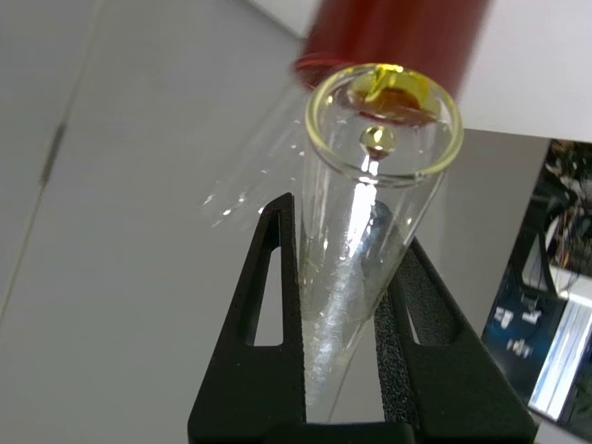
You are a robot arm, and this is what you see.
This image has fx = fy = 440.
please estimate depth for pixel column 255, row 111
Answer:
Pixel column 255, row 111 appears at a camera distance of 415 mm.
Tell me: pixel column 163, row 47 or pixel column 587, row 363, which is nearer the camera?
Answer:
For pixel column 163, row 47 versus pixel column 587, row 363, closer to the camera is pixel column 163, row 47.
So how far away from us is pixel column 413, row 64 in this picture?
Answer:
The depth of pixel column 413, row 64 is 177 mm.
is pixel column 574, row 304 closer than 2000 mm to the camera
Answer:
no
